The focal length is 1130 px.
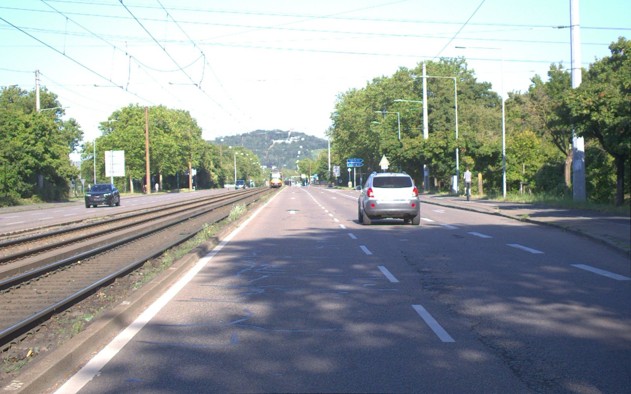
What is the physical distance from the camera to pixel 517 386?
27.9 feet

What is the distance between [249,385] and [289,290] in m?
7.21

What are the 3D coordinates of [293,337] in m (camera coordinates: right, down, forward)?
(-0.19, 1.42, 11.13)

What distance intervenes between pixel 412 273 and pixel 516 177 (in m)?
54.2

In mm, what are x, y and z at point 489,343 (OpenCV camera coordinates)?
(1674, 1424, 10701)

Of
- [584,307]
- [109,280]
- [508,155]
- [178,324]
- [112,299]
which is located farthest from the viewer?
[508,155]

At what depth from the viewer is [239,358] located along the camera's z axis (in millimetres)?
9789

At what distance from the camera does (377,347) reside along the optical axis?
1048 cm

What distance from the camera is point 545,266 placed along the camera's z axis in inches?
756

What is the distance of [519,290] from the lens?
50.3 feet

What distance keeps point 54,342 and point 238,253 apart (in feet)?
39.1

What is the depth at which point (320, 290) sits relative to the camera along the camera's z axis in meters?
15.8

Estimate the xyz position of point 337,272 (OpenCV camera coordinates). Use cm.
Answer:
(39, 132, 1874)

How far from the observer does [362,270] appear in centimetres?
1900

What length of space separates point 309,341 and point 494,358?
1.89 m

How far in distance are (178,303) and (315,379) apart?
556cm

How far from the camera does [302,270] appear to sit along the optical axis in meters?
19.0

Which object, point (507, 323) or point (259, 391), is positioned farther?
point (507, 323)

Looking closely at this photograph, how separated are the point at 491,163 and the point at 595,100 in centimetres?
3276

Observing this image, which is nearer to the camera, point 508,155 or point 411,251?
point 411,251

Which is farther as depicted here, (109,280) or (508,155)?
(508,155)

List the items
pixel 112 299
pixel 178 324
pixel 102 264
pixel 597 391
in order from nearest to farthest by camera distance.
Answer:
pixel 597 391 → pixel 178 324 → pixel 112 299 → pixel 102 264

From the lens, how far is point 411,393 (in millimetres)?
8285
